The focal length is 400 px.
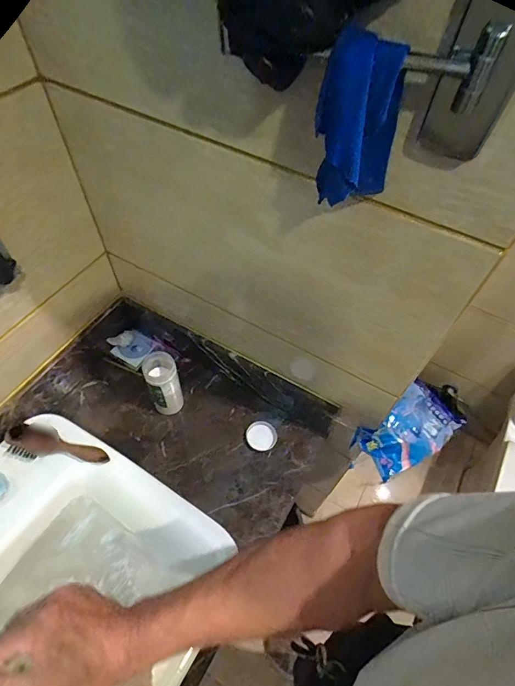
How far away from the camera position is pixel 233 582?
369mm

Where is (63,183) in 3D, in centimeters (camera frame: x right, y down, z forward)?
(-30.9, -25.6, 63.4)

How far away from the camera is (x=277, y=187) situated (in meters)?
0.461

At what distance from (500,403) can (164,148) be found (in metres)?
1.263

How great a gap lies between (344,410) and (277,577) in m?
0.389

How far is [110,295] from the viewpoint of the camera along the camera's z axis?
82.2 centimetres

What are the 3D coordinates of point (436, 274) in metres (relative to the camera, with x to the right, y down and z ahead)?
(0.201, -0.077, 0.444)

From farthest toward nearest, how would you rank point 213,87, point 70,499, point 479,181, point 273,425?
1. point 273,425
2. point 70,499
3. point 213,87
4. point 479,181

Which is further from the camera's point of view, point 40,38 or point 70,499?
point 70,499

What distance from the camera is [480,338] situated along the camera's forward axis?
1.137 metres

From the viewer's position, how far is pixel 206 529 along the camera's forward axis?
59.9cm

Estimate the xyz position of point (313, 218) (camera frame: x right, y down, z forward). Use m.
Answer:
(0.066, -0.147, 0.467)

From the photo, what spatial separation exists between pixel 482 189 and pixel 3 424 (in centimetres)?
79.2

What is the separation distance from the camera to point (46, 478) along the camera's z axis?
630mm

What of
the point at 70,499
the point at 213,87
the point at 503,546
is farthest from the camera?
the point at 70,499

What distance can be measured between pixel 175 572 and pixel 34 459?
0.283m

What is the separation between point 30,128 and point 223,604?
0.643 m

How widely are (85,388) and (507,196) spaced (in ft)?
2.558

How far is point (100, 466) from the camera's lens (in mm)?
634

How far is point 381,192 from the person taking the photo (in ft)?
1.320

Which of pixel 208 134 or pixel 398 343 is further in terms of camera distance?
pixel 398 343

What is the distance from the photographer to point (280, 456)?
0.757m

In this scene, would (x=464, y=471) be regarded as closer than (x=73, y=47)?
No
